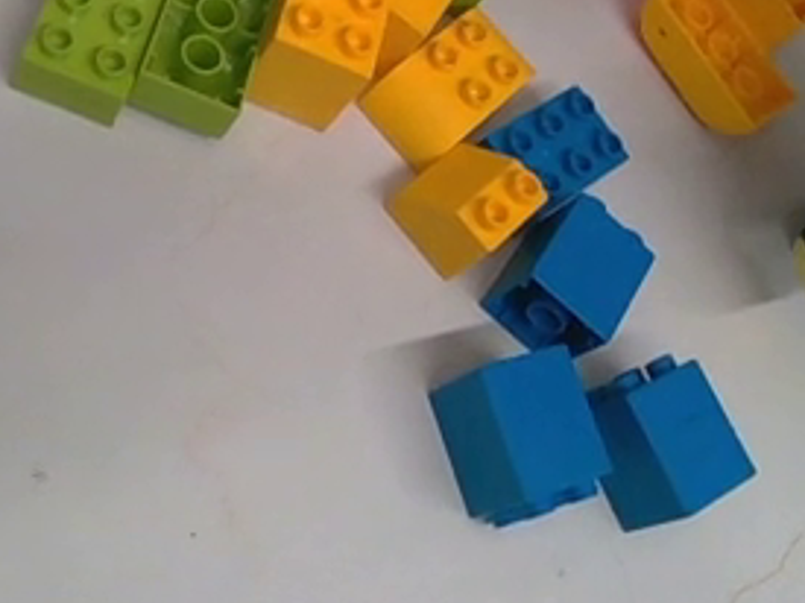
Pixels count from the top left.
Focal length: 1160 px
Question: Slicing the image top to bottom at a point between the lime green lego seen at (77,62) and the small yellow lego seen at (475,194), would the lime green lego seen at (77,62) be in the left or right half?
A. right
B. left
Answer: B

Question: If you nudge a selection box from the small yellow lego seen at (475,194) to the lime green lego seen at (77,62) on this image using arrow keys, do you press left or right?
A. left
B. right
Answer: A

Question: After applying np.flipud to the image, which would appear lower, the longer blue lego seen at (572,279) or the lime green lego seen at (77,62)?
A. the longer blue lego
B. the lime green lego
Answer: B

